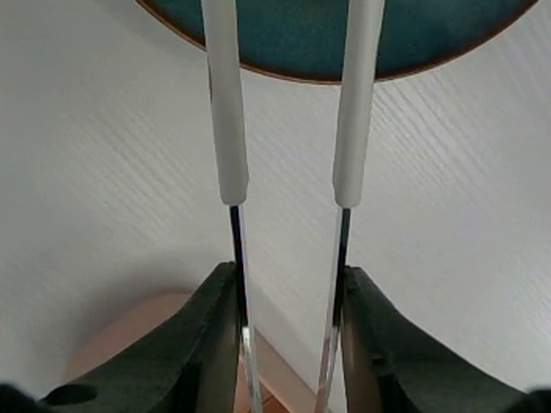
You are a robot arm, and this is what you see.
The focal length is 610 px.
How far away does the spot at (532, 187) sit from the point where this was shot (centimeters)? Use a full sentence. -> The distance from the camera to the spot at (532, 187) is 29.6 centimeters.
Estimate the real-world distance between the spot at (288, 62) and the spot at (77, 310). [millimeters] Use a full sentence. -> The distance separating the spot at (288, 62) and the spot at (77, 310) is roughly 157 millimeters.
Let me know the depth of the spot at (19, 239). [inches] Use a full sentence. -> The spot at (19, 239) appears at a camera distance of 11.1 inches.
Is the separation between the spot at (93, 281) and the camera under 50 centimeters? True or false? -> True
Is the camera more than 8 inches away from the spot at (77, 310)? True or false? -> True
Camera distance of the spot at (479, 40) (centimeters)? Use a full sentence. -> From the lens, the spot at (479, 40) is about 24.0 centimeters away.
